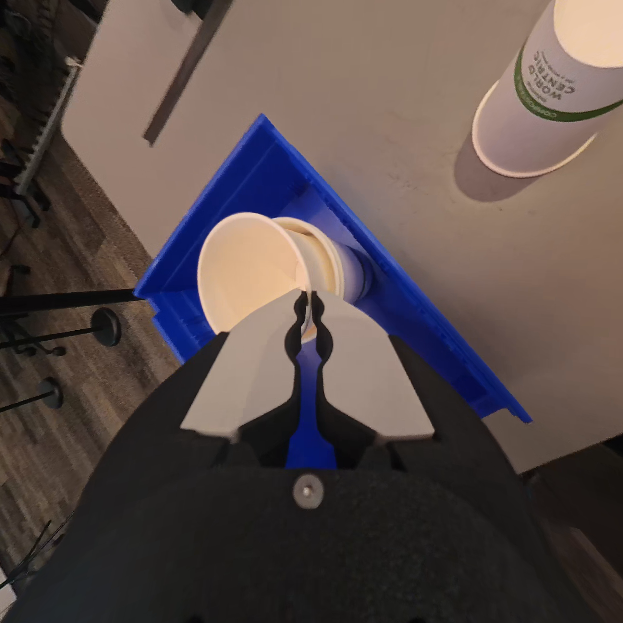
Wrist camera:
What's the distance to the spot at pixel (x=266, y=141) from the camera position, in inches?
Looks like 8.4 in.
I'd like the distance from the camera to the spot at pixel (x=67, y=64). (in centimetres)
Maybe 133.9 cm.
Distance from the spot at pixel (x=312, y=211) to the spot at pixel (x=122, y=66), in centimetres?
I get 35.4 cm.
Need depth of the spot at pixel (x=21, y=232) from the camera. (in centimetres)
The depth is 181.1 cm.
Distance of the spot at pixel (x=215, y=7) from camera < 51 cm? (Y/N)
Y
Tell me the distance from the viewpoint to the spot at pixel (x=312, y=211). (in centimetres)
The camera is 29.4 cm from the spot at pixel (x=312, y=211).
